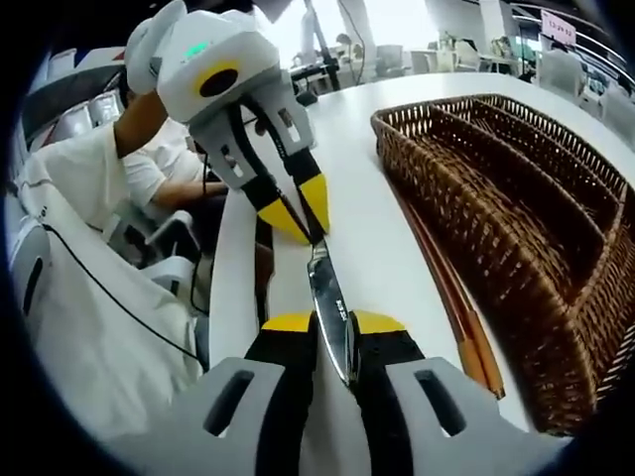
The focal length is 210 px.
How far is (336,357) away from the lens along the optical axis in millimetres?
103

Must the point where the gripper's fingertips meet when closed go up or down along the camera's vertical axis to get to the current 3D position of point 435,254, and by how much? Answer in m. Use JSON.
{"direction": "up", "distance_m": 0.031}

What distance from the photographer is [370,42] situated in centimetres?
204.4

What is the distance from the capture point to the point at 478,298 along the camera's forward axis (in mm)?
103

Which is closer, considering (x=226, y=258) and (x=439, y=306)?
(x=439, y=306)

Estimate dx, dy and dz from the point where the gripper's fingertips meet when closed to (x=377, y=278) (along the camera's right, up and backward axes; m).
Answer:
(0.022, 0.016, -0.009)

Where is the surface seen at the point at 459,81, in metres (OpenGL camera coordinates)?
(0.437, 0.463, -0.481)

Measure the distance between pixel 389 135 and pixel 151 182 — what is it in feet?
2.250

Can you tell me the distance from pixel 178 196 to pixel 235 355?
63.1cm

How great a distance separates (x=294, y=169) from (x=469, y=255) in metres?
0.137

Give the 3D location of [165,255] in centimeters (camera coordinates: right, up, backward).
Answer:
(-66.9, -14.3, -66.1)

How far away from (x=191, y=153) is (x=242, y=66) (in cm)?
82.0

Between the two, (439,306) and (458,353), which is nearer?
(458,353)

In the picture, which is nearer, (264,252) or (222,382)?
(222,382)

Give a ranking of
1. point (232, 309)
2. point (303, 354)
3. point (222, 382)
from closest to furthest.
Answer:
point (222, 382) < point (303, 354) < point (232, 309)

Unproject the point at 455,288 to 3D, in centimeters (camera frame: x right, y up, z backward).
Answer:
(8.4, -4.4, -11.4)

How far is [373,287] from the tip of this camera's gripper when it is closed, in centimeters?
2.2

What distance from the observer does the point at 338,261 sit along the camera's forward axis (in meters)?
0.154

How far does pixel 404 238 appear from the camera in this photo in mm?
152

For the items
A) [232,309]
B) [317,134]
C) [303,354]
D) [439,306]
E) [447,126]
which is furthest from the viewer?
[317,134]

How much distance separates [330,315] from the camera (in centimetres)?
12.6

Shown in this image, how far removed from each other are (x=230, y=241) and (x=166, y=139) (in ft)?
2.283

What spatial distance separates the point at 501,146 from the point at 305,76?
740 millimetres

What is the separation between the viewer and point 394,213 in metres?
0.172

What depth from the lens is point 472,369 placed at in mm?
75

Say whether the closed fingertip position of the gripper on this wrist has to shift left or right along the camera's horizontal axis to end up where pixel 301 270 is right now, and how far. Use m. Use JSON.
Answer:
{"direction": "left", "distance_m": 0.032}

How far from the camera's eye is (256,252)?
0.183 m
